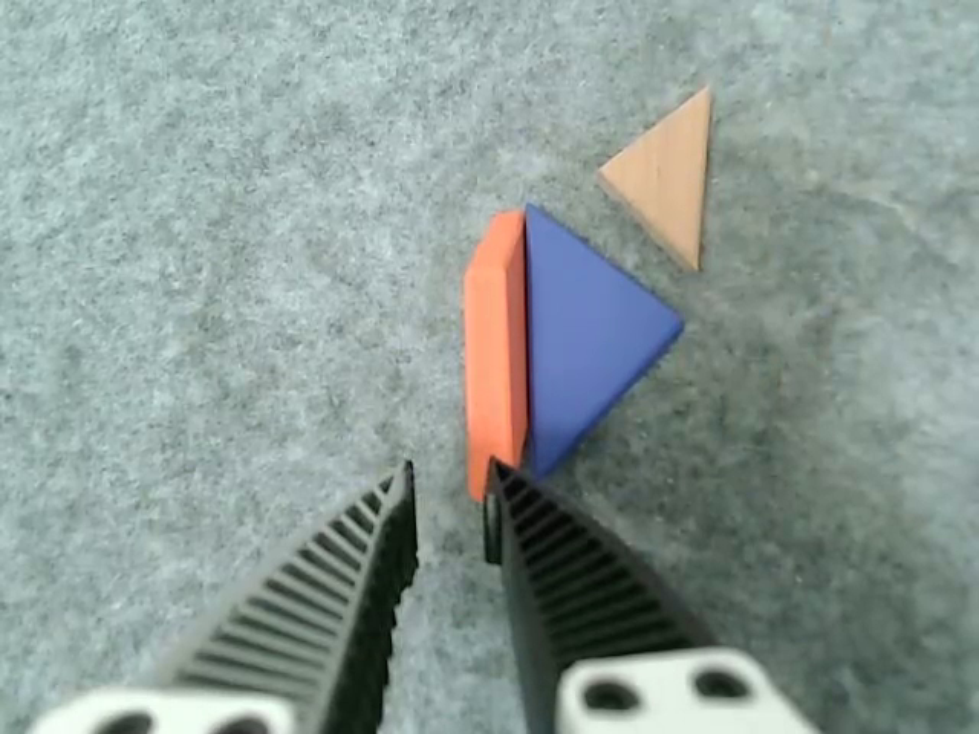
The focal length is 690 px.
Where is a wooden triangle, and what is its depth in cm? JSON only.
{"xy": [666, 176], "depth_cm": 15.2}
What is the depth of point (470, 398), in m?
0.138
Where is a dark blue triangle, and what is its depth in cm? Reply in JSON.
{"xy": [591, 329], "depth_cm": 14.4}
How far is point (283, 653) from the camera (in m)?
0.083
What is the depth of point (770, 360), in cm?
14.3
